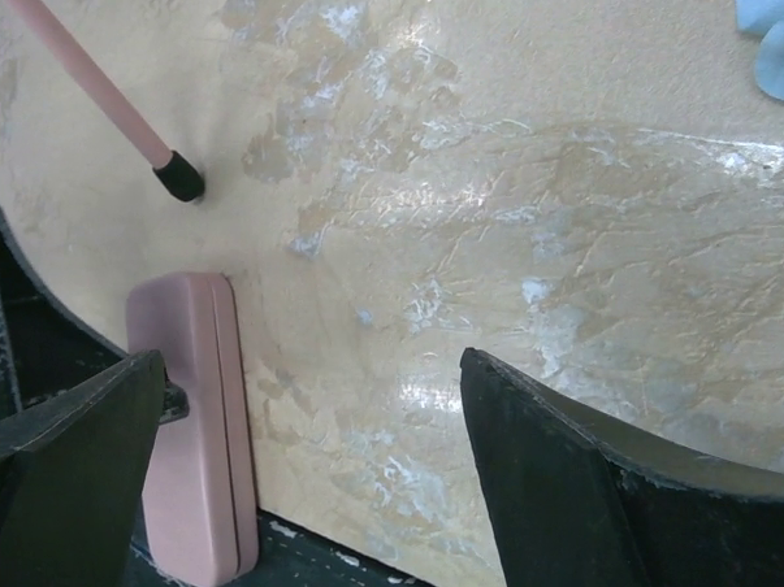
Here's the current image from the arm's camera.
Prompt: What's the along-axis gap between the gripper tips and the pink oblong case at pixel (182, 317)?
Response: 11 centimeters

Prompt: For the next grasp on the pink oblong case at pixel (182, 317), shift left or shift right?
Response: left

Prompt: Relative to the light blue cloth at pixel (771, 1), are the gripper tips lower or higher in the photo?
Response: lower

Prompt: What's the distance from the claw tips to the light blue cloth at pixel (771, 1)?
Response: 16 centimeters

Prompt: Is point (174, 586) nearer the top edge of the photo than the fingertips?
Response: no

